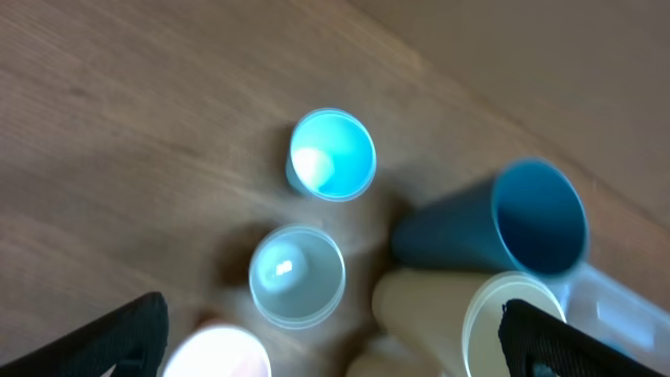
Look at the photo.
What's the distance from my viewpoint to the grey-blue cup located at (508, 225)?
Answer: ~31.6 cm
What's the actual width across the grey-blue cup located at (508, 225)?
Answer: ~7.1 cm
